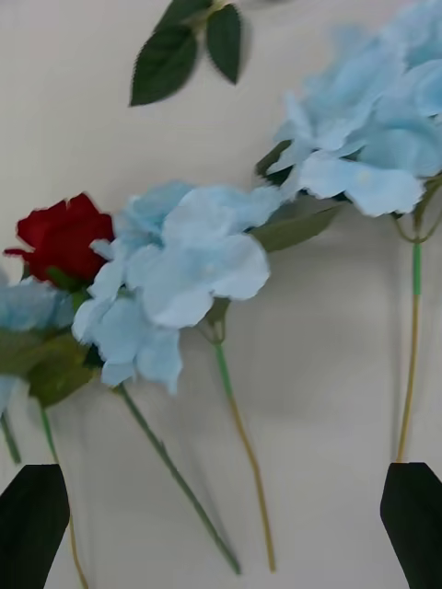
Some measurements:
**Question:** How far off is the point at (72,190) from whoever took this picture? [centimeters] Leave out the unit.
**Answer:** 34

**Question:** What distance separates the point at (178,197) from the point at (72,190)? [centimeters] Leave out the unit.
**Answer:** 16

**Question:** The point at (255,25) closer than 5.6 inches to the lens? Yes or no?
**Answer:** No

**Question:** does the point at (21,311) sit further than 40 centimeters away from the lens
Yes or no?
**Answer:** No

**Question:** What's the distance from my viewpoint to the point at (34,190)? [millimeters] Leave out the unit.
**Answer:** 356

